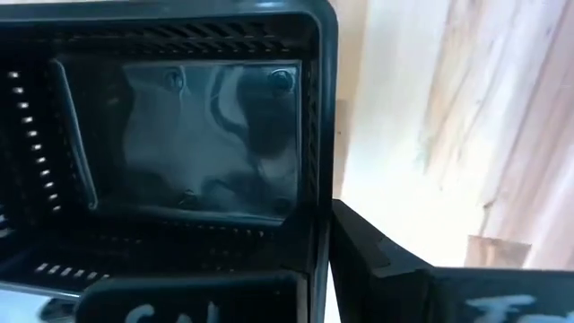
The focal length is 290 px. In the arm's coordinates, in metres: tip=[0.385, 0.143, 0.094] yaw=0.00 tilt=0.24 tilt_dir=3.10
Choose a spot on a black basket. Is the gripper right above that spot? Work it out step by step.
Black basket: at (168, 97)
Going straight down, the gripper lands at: (339, 145)
Error right in the picture ≈ -0.109 m
Error up in the picture ≈ 0.033 m
Picture right, in the arm's axes = (cos(yaw), sin(yaw)) = (cos(0.00), sin(0.00)) = (1.000, 0.000)
Picture up, in the arm's axes = (-sin(yaw), cos(yaw)) = (0.000, 1.000)
Move = error right · picture right + error up · picture up = -0.109 · (1.000, 0.000) + 0.033 · (0.000, 1.000) = (-0.109, 0.033) m
Goal = tip + move = (0.385, 0.143) + (-0.109, 0.033) = (0.276, 0.176) m
Length of the move = √((-0.109)² + 0.033²) = 0.114 m
Lined up (within 0.02 m)? 0.114 ≥ 0.02, so no
